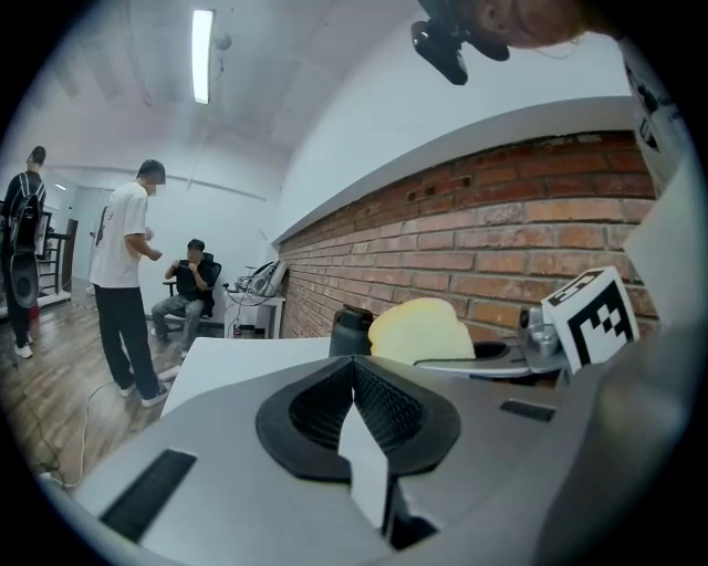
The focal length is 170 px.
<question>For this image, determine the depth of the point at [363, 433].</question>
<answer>27.1cm</answer>
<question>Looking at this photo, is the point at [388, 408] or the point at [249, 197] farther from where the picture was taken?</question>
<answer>the point at [249, 197]</answer>
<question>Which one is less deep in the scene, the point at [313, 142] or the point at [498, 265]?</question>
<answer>the point at [498, 265]</answer>
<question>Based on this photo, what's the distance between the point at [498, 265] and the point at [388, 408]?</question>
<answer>40.4cm</answer>
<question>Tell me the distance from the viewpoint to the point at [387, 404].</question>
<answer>7.3cm</answer>
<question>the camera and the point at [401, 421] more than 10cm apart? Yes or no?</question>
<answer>no</answer>
